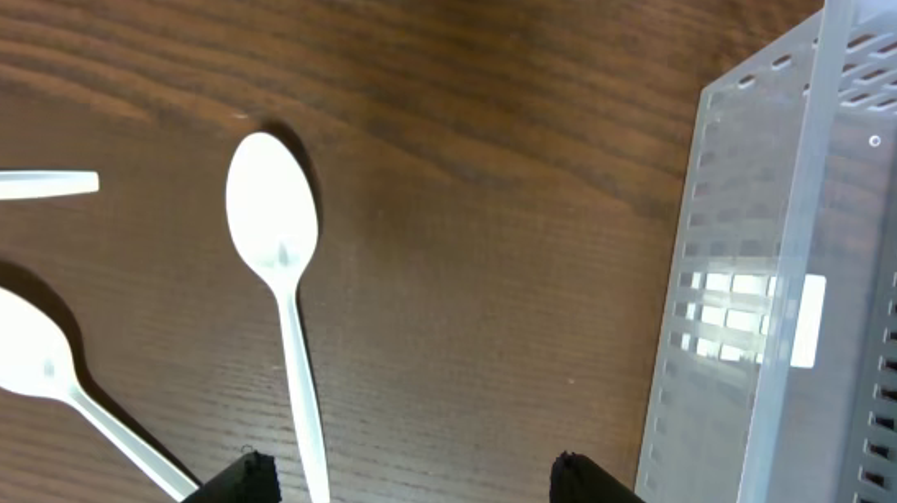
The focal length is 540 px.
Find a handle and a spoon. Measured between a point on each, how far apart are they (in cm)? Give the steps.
Handle: pixel (297, 366), depth ~ 24.4 cm
Spoon: pixel (271, 213), depth ~ 23.1 cm
Offset across the image ~ 6.8 cm
Depth offset = 24.4 - 23.1 = 1.3 cm
Straight-line distance = sqrt(offset across the image**2 + depth offset**2) = sqrt(6.8**2 + 1.3**2) = 6.9 cm
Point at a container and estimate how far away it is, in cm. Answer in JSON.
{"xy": [786, 457], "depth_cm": 26.3}
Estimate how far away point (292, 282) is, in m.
0.238
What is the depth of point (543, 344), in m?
0.252
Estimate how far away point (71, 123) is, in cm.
22.9
